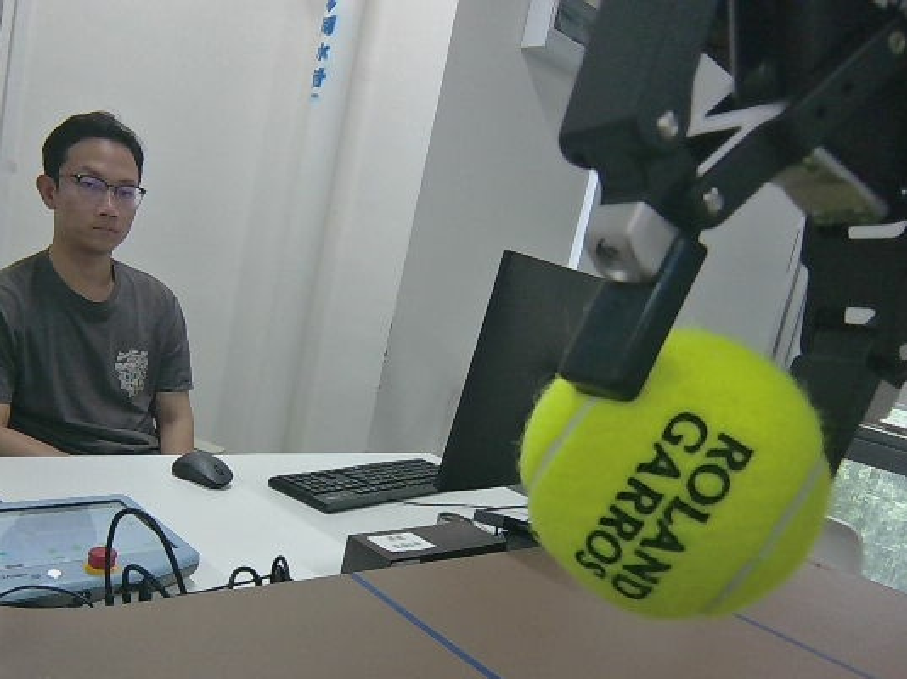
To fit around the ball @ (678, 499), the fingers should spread 3 inches.
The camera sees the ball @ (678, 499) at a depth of 7 inches.
